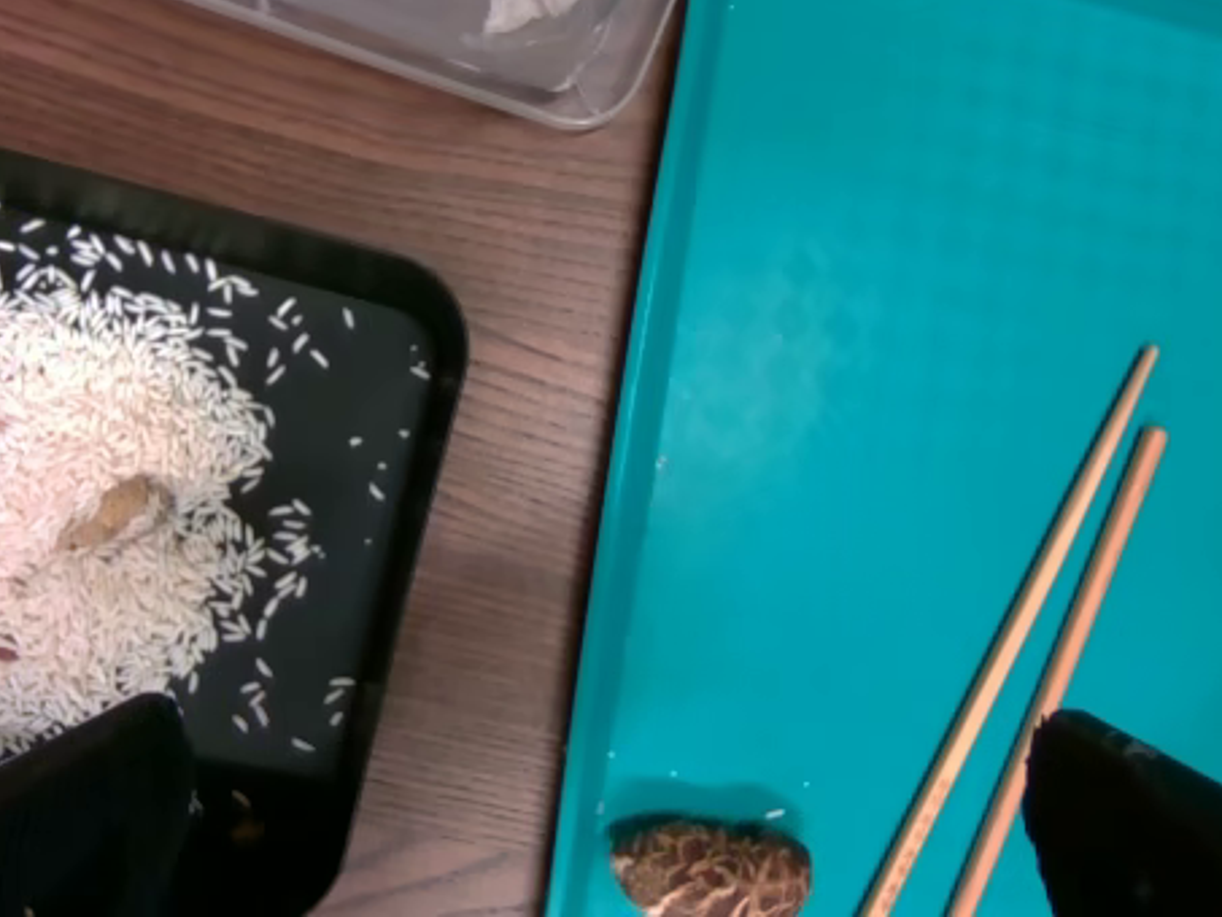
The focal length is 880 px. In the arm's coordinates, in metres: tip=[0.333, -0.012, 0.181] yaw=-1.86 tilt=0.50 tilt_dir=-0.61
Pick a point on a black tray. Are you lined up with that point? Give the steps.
Black tray: pixel (265, 875)
Going straight down, the gripper lands at: (505, 550)
Gap right in the picture: about -0.068 m
Gap up in the picture: about -0.093 m
Picture right, in the arm's axes = (cos(yaw), sin(yaw)) = (cos(-1.86), sin(-1.86)) = (-0.285, -0.958)
Picture up, in the arm's axes = (-sin(yaw), cos(yaw)) = (0.958, -0.285)
Move = gap right * picture right + gap up * picture up = -0.068 * (-0.285, -0.958) + (-0.093) * (0.958, -0.285) = (-0.070, 0.092) m
Goal = tip + move = (0.333, -0.012) + (-0.070, 0.092) = (0.263, 0.080) m
Length of the move = sqrt((-0.070)^2 + 0.092^2) = 0.116 m
Lined up (within 0.02 m)? 0.116 >= 0.02, so no
